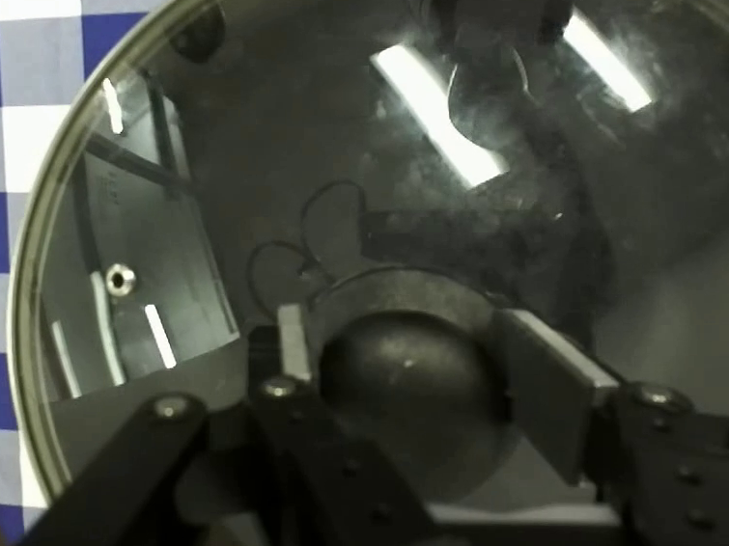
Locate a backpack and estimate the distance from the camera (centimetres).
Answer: I can't answer that: there isn't a backpack in the photo.
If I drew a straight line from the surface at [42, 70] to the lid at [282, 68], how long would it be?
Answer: Somewhere around 17.5cm.
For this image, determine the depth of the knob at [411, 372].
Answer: Around 16.0cm.
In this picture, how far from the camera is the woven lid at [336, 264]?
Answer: The camera can't see the woven lid from here.
